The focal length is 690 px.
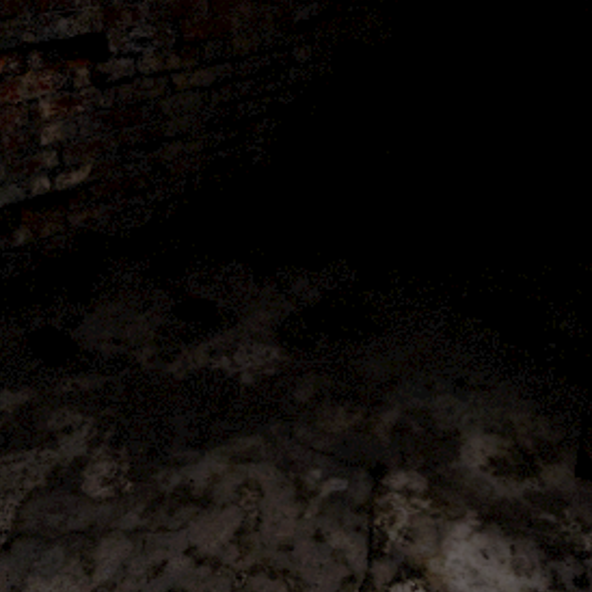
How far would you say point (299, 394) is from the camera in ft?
8.40

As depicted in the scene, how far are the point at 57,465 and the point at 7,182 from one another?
1.28 meters

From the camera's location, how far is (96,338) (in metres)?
2.83

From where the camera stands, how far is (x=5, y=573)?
6.40 ft

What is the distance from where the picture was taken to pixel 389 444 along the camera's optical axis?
2354mm

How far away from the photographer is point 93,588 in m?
1.91

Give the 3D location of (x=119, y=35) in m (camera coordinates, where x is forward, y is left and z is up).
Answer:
(3.01, 0.69, 1.01)

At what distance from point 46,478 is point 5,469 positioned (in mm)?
143

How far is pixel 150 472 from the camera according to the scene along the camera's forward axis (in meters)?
2.26

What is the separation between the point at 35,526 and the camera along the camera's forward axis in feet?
6.84

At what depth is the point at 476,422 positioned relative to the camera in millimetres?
2437

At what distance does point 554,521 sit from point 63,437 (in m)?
1.66

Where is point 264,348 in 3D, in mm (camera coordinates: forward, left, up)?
(2777, 114, -233)

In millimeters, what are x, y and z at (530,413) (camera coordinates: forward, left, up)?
(2474, -879, -451)

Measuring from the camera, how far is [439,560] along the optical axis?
196cm
